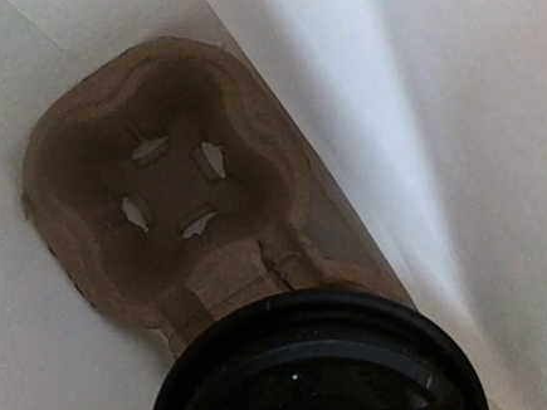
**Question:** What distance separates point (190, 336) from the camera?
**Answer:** 0.201 m

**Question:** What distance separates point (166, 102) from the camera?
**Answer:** 0.210 m

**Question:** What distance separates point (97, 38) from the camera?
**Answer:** 0.208 m

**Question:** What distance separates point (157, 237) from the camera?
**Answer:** 0.204 m

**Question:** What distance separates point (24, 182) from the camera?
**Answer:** 0.198 m

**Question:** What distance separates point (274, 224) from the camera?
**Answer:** 0.211 m

